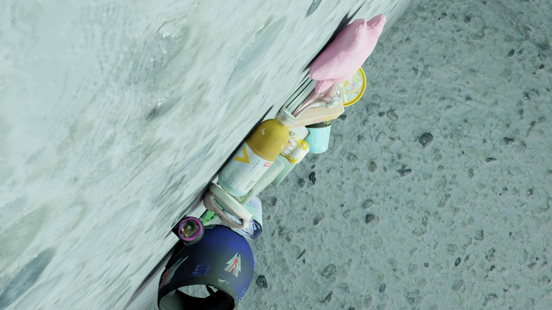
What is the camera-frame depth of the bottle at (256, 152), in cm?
75.0
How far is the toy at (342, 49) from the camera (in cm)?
75.0
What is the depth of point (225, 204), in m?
0.83
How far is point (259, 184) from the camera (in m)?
0.86
